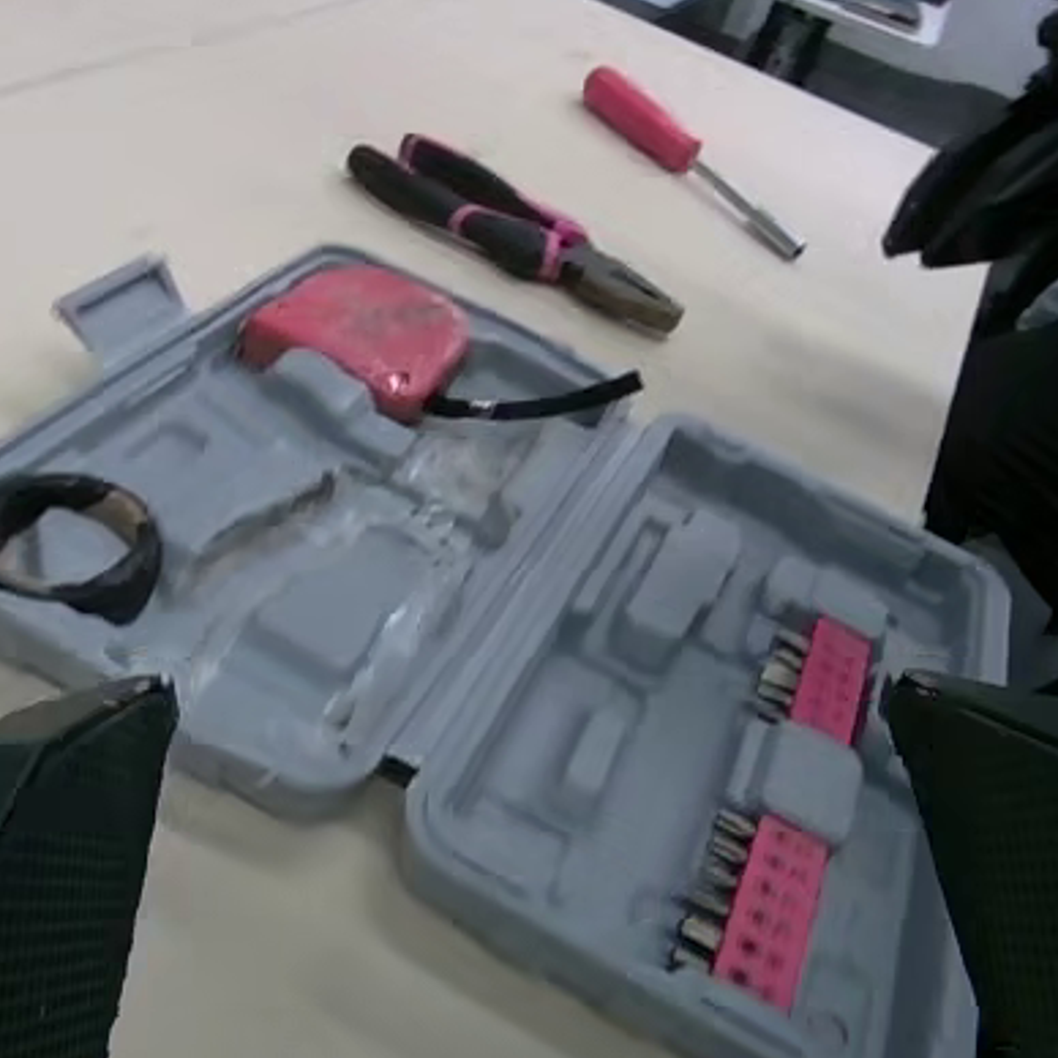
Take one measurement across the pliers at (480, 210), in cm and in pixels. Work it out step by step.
Real size ≈ 15.7 cm
Opposite edges: (359, 145), (681, 318)
Apparent size = sqrt((681 - 359)^2 + (318 - 145)^2) = 366 px
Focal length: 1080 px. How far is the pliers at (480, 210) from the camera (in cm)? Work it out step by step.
Depth = focal length * real size / apparent size = 1080 * 15.7 / 366 = 46.3 cm
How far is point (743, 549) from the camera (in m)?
0.323
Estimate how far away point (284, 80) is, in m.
0.529
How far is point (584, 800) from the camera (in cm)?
24.0
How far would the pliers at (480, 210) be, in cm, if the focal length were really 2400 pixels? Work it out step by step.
Depth = focal length * real size / apparent size = 2400 * 15.7 / 366 = 103.0 cm
